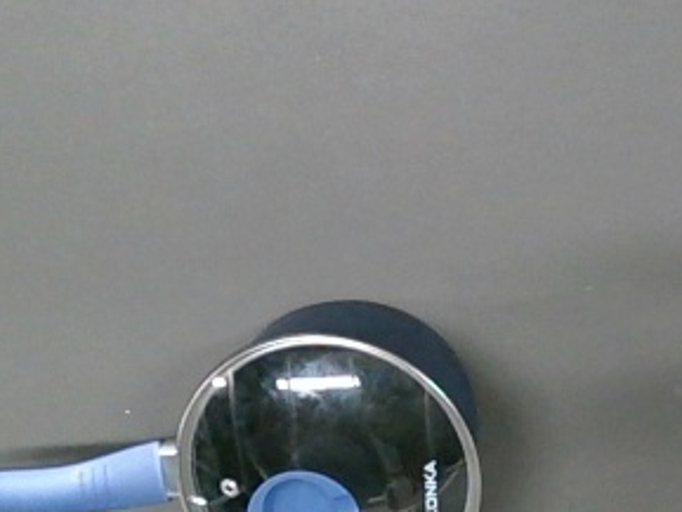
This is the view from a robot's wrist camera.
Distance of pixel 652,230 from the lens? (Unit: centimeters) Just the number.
51.5
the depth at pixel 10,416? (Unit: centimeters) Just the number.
63.4
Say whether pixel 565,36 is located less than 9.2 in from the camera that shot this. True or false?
False
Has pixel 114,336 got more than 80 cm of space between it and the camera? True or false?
False
